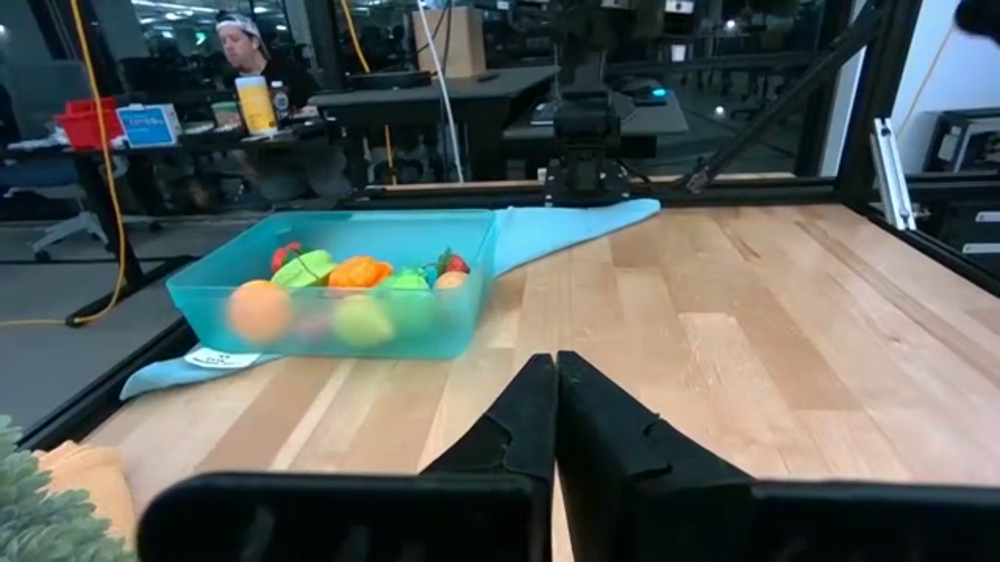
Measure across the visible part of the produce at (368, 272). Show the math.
Actual size ~ 5.7 cm
Edge pixels: (330, 272), (391, 272)
Size in the image = 391 - 330 = 61 px
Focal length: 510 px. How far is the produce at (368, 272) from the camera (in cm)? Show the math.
Distance = focal length * actual size / size in the image = 510 * 5.7 / 61 = 47.7 cm
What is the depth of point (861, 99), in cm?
62.6
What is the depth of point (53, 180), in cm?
296.8
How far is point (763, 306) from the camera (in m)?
0.448
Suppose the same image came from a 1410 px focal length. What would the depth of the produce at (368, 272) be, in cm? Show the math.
Distance = focal length * actual size / size in the image = 1410 * 5.7 / 61 = 131.8 cm
